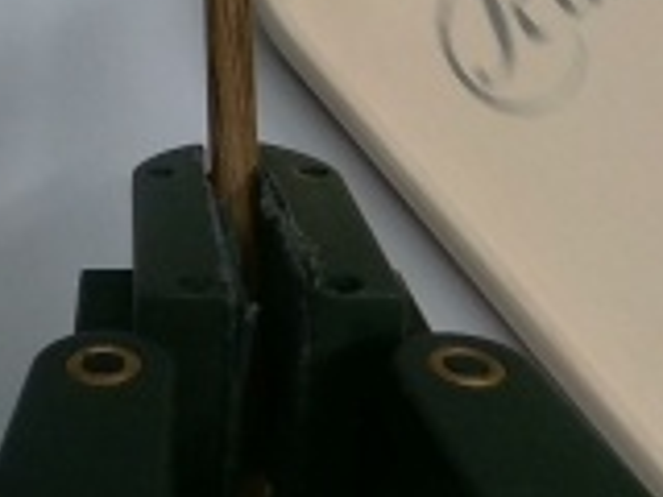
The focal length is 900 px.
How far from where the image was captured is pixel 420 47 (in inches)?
6.98

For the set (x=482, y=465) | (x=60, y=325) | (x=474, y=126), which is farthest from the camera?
(x=474, y=126)

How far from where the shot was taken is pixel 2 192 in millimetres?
145

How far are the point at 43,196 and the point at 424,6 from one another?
0.277 feet

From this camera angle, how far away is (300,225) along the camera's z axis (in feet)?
0.276

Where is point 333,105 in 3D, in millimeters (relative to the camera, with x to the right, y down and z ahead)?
(0, -26, 166)

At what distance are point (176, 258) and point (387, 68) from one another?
0.105 metres

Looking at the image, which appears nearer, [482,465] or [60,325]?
[482,465]

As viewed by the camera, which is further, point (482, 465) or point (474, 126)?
point (474, 126)

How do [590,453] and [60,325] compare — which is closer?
[590,453]

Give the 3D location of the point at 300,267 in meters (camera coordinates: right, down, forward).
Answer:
(-0.003, 0.002, 0.078)

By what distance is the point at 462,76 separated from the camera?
0.583 feet

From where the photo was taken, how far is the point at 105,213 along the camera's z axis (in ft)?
0.492

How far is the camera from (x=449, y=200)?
16.6 cm

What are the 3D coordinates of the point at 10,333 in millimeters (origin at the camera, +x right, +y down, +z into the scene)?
(-51, 14, 139)

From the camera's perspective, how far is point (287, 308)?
0.079m

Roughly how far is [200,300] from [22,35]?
0.104m

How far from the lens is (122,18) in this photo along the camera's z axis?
0.533 feet

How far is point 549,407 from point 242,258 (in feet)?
0.107

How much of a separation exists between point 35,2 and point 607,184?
0.112 meters

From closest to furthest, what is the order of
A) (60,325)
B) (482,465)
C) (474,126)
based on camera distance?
(482,465)
(60,325)
(474,126)

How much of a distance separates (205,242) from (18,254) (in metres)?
0.075

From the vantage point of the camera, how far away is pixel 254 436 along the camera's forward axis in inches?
3.37
